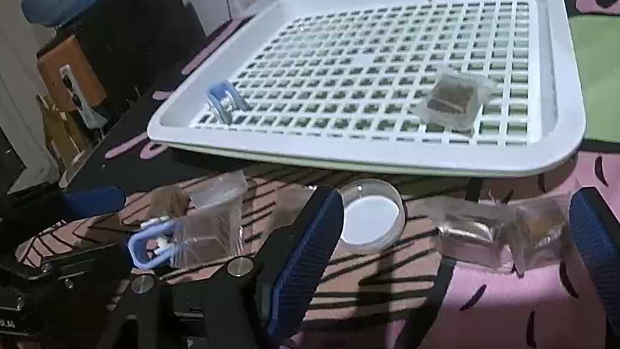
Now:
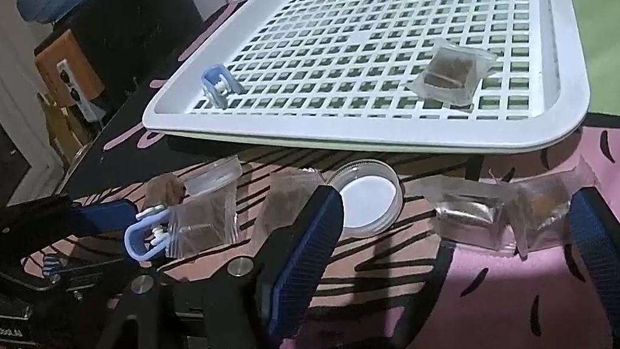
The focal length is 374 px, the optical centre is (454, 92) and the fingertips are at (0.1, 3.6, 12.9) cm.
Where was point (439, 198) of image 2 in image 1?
[441, 218]
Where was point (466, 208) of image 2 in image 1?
[467, 228]
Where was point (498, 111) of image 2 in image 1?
[497, 136]
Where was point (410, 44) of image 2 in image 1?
[412, 69]
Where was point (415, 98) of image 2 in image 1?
[418, 122]
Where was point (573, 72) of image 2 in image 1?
[570, 99]
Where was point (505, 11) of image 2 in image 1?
[505, 38]
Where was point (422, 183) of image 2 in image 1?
[425, 203]
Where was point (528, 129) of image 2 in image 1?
[526, 154]
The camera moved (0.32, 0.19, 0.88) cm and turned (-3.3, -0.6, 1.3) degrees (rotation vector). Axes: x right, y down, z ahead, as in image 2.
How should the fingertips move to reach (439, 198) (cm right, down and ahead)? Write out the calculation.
Same point in image 1: (441, 218)
Lens distortion: small
With the camera's turn undone = (441, 218) rotated by (3.3, 0.6, -1.3) degrees = (448, 195)
Parallax in x = 448 - 439 = 9 px, too small to triangulate
Depth by eye ≈ 14.0 cm
Right of the camera = (x - centre x) * depth / focal length = (439 - 454) * 14.0 / 374 = -0.6 cm
Down from the camera = (y - centre y) * depth / focal length = (198 - 92) * 14.0 / 374 = 4.0 cm
Offset = (right, down, depth) - fingertips = (-0.6, 4.0, 14.0) - (0.1, 3.6, 12.9) = (-0.7, 0.4, 1.1) cm
Would the fingertips close on that exact spot? maybe
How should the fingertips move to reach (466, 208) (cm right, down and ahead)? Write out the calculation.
Same point in image 1: (467, 228)
Lens distortion: small
With the camera's turn undone = (467, 228) rotated by (3.3, 0.6, -1.3) degrees = (473, 204)
Parallax in x = 473 - 466 = 7 px, too small to triangulate
Depth by eye ≈ 13.6 cm
Right of the camera ≈ 0.4 cm
Down from the camera ≈ 4.4 cm
Offset = (right, down, depth) - fingertips = (0.4, 4.4, 13.6) - (0.1, 3.6, 12.9) = (0.3, 0.8, 0.7) cm
Would the fingertips close on that exact spot? yes
